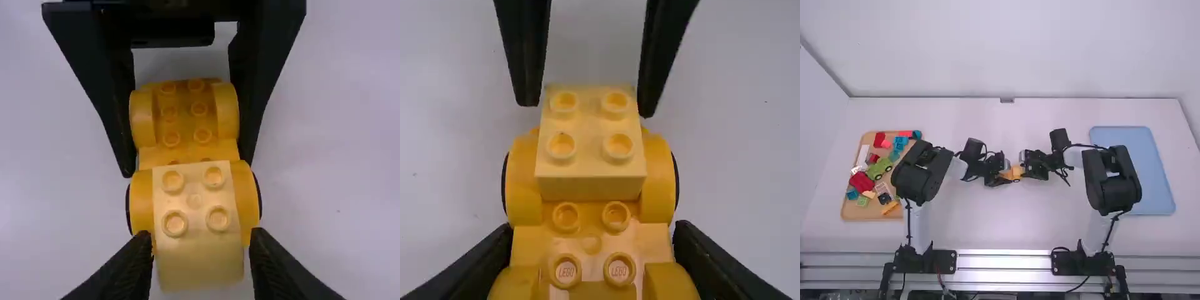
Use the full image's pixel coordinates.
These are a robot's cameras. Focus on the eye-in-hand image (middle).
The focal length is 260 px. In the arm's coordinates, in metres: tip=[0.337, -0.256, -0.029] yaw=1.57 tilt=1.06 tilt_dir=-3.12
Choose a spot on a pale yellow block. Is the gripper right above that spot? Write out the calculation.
Pale yellow block: at (589, 126)
Where the gripper would land: (595, 237)
Offset right in the image ≈ -0.001 m
Offset up in the image ≈ 0.026 m
Image right, in the arm's axes = (cos(yaw), sin(yaw)) = (cos(1.57), sin(1.57)) = (0.001, 1.000)
Image up, in the arm's axes = (-sin(yaw), cos(yaw)) = (-1.000, 0.001)
Move = offset right × image right + offset up × image up = -0.001 × (0.001, 1.000) + 0.026 × (-1.000, 0.001) = (-0.026, -0.001) m
Target = tip + move = (0.337, -0.256) + (-0.026, -0.001) = (0.311, -0.257) m
Length of the move = √((-0.026)² + (-0.001)²) = 0.026 m
Lined up (within 0.02 m)? 0.026 ≥ 0.02, so no
